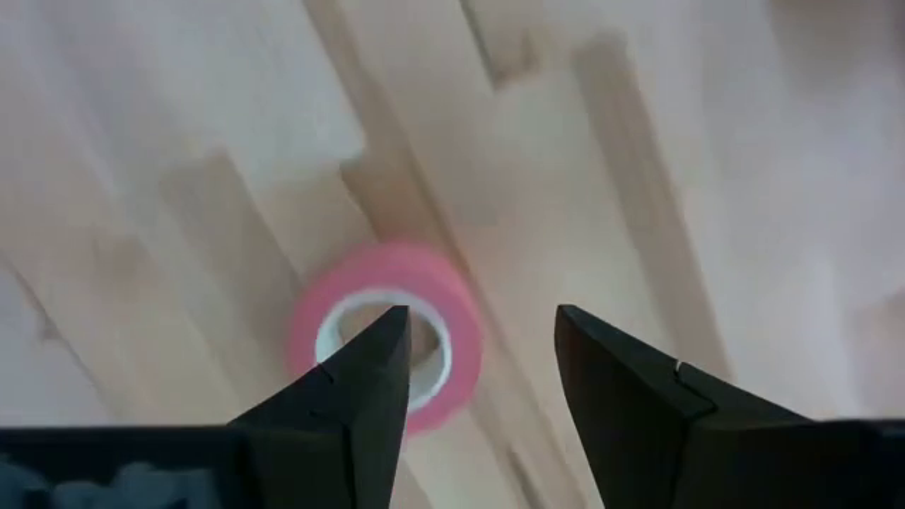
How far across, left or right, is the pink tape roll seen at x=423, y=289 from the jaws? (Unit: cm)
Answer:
1.9 cm to the left
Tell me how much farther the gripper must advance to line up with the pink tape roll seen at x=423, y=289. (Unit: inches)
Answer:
1.1 in
